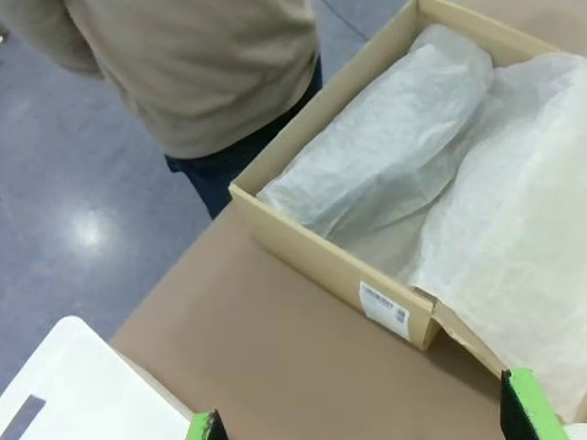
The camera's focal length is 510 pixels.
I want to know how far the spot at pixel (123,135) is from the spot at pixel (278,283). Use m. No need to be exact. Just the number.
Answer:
1.69
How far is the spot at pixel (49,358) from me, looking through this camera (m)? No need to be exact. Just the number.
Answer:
0.39
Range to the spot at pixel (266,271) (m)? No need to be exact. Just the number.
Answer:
0.54
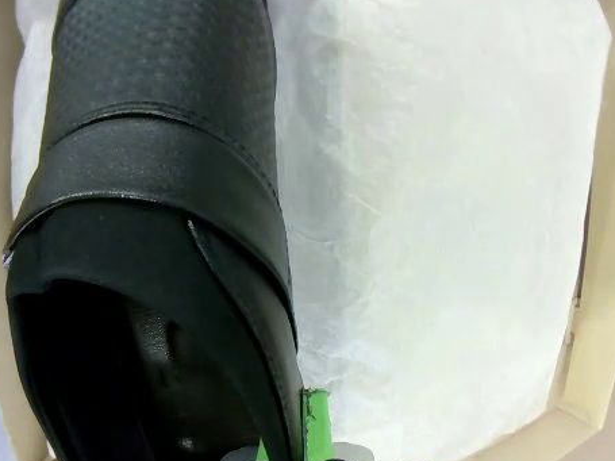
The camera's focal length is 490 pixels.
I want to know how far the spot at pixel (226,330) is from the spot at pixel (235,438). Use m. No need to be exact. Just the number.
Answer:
0.06
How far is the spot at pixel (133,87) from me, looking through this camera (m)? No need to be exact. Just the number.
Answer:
0.09
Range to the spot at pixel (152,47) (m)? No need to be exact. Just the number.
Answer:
0.10
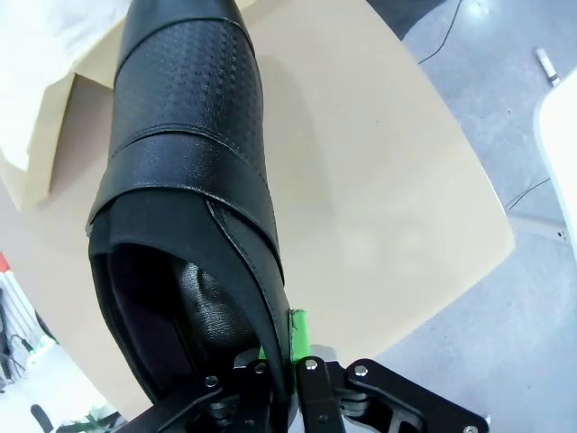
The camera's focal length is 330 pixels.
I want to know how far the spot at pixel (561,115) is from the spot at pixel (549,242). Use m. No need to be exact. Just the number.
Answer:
1.26
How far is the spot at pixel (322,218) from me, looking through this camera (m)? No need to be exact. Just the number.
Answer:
0.34
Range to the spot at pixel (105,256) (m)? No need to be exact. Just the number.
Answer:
0.10
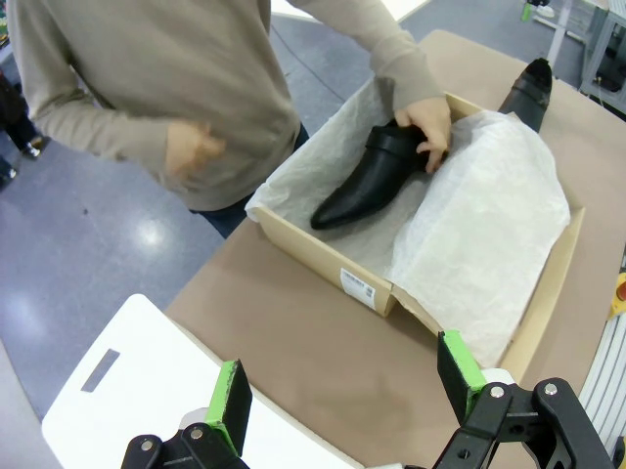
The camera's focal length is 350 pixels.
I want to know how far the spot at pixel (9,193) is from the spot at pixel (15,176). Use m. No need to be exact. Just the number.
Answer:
0.20
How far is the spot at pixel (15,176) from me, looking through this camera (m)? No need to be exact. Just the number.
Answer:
2.28
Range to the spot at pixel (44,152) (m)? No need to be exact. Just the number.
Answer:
2.33
